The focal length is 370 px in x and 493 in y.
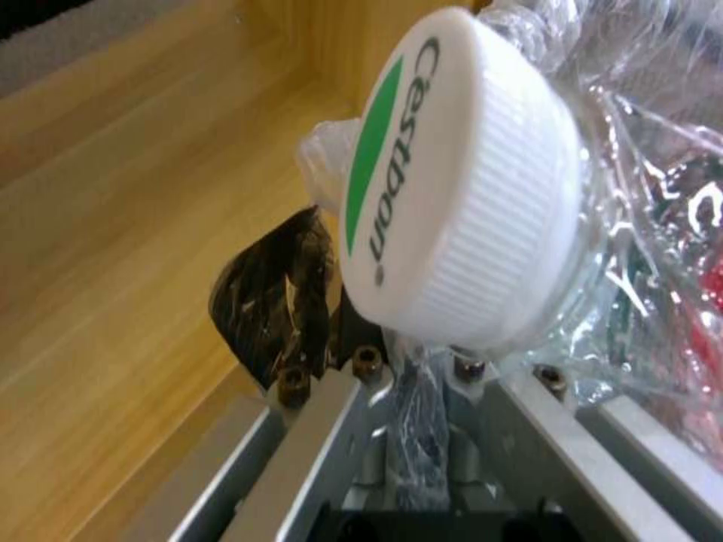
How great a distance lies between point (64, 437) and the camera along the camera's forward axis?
30.4 centimetres

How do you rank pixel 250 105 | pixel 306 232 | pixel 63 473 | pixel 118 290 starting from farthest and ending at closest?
pixel 250 105
pixel 118 290
pixel 63 473
pixel 306 232

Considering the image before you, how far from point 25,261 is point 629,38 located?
18.94 inches

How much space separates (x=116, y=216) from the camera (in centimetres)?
38.8

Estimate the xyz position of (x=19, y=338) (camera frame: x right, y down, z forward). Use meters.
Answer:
(-0.306, 0.044, 0.328)

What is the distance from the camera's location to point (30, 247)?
359 millimetres

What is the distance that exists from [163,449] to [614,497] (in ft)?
1.112

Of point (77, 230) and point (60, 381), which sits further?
point (77, 230)

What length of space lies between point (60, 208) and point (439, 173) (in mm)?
447

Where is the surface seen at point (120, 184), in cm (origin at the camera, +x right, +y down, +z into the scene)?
(-26.5, -7.4, 40.3)

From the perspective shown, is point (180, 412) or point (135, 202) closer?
point (180, 412)

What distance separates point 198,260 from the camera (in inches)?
15.06

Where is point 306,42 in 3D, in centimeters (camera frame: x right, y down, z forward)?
(-7.4, -24.0, 51.0)

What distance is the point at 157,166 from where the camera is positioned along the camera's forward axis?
1.378 ft

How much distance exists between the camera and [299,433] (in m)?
0.081

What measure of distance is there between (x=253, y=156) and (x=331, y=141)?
0.330 metres

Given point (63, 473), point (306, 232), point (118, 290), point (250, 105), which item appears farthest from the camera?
point (250, 105)

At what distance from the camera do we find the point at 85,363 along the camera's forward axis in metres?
0.329

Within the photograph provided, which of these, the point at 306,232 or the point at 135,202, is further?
the point at 135,202

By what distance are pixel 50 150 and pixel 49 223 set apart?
0.075 meters

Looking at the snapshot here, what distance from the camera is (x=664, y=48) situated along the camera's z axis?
0.139 metres

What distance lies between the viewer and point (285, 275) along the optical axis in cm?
14.5

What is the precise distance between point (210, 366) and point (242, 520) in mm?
306
